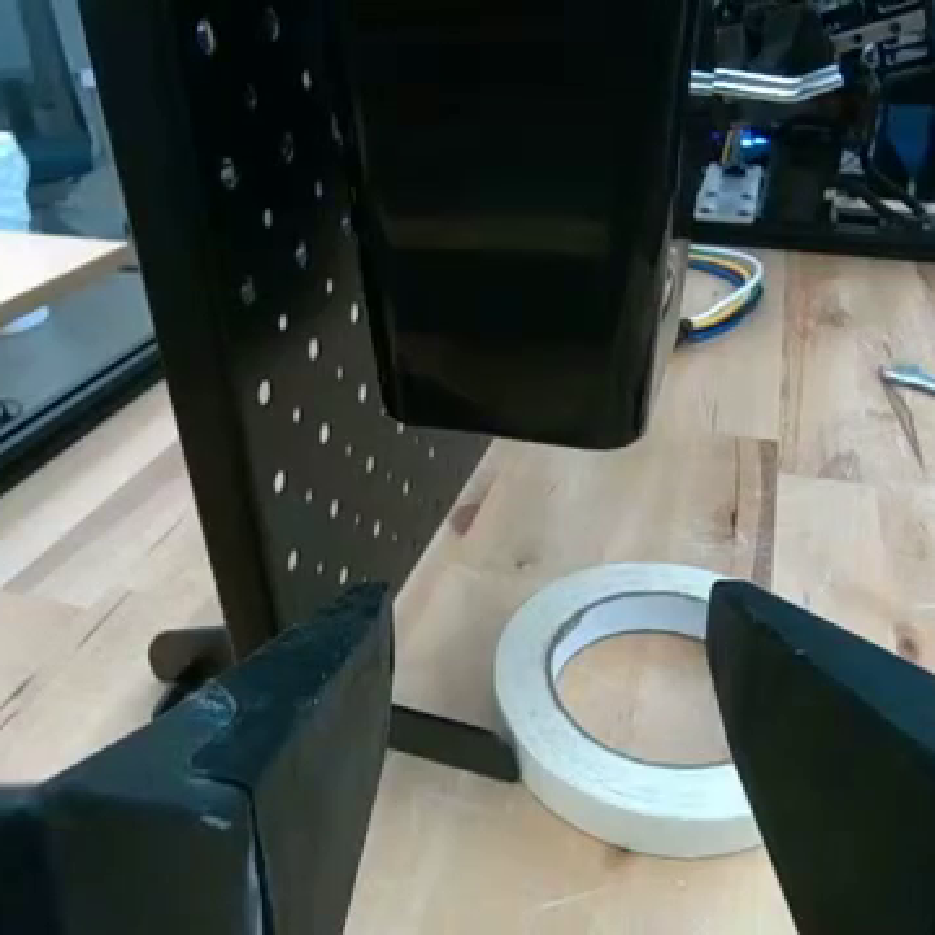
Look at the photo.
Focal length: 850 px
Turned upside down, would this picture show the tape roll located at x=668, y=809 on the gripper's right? no
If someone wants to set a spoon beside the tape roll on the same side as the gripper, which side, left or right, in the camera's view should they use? left
